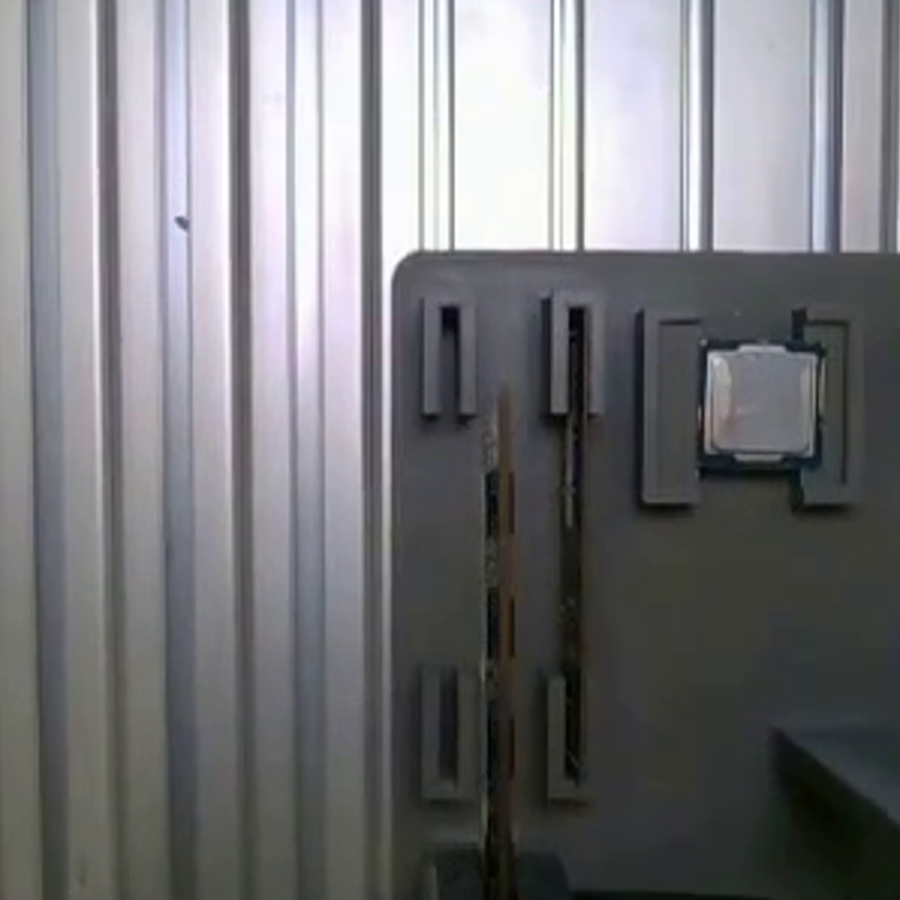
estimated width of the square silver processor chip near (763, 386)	3.2 cm
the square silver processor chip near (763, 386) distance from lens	34.2 cm
